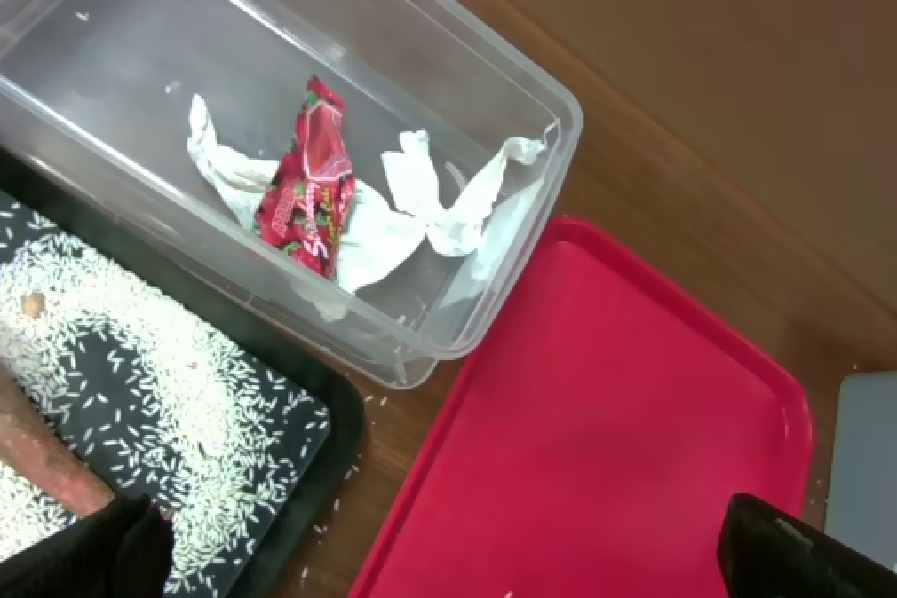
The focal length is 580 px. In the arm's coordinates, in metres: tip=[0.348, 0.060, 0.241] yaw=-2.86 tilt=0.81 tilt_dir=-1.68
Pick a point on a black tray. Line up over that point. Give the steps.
Black tray: at (302, 417)
Going straight down, the gripper lands at: (276, 494)
Offset right in the image ≈ 0.011 m
Offset up in the image ≈ 0.043 m
Image right, in the arm's axes = (cos(yaw), sin(yaw)) = (cos(-2.86), sin(-2.86)) = (-0.961, -0.278)
Image up, in the arm's axes = (-sin(yaw), cos(yaw)) = (0.278, -0.961)
Move = offset right · image right + offset up · image up = 0.011 · (-0.961, -0.278) + 0.043 · (0.278, -0.961) = (0.001, -0.044) m
Goal = tip + move = (0.348, 0.060) + (0.001, -0.044) = (0.349, 0.016) m
Distance to move = √(0.001² + (-0.044)²) = 0.044 m
Lined up before the move (within 0.02 m)? 0.044 ≥ 0.02, so no
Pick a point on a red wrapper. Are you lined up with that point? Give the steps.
Red wrapper: at (308, 178)
Going straight down, the gripper lands at: (276, 494)
Offset right in the image ≈ 0.000 m
Offset up in the image ≈ 0.182 m
Image right, in the arm's axes = (cos(yaw), sin(yaw)) = (cos(-2.86), sin(-2.86)) = (-0.961, -0.278)
Image up, in the arm's axes = (-sin(yaw), cos(yaw)) = (0.278, -0.961)
Move = offset right · image right + offset up · image up = 0.000 · (-0.961, -0.278) + 0.182 · (0.278, -0.961) = (0.051, -0.175) m
Goal = tip + move = (0.348, 0.060) + (0.051, -0.175) = (0.399, -0.115) m
Distance to move = √(0.051² + (-0.175)²) = 0.182 m
Lined up (within 0.02 m)? 0.182 ≥ 0.02, so no
